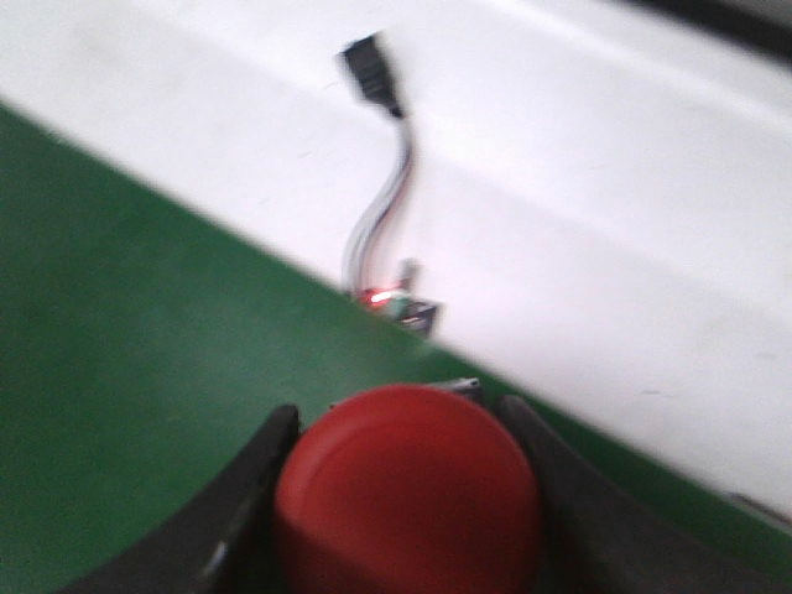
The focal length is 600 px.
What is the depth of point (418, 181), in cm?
27.6
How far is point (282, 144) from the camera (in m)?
0.285
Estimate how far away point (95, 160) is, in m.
0.222
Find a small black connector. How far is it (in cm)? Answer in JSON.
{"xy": [364, 58], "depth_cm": 28.1}
